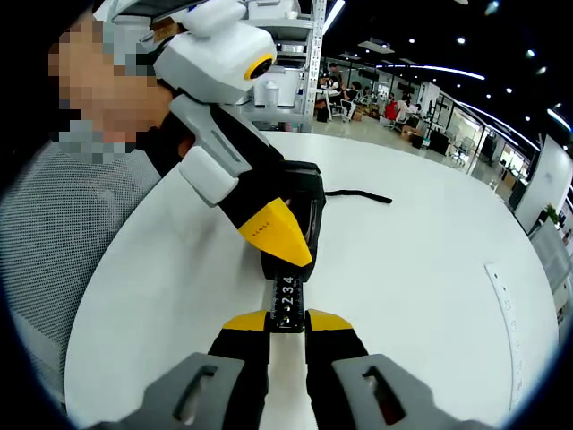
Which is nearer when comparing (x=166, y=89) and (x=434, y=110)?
(x=166, y=89)

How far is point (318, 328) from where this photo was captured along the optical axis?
80 mm

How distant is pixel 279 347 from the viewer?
0.121 meters

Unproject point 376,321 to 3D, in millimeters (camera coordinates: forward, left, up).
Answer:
(138, -76, -87)

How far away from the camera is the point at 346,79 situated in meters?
4.161

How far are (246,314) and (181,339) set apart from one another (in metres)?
0.082

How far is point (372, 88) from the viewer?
4191mm

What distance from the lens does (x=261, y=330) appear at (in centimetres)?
7.9

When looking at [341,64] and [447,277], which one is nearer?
[447,277]

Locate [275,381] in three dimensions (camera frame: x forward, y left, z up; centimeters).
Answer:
(10.0, 1.0, -11.4)

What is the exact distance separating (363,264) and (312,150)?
0.947 ft

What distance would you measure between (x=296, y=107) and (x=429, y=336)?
1.205 metres

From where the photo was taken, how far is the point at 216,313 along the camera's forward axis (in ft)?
0.443

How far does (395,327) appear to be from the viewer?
0.433 ft

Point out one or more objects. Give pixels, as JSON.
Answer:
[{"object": "case", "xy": [295, 216]}]

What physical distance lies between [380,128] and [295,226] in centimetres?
508.8

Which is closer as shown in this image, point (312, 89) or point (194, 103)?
point (194, 103)

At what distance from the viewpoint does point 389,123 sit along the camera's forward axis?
157.51 inches
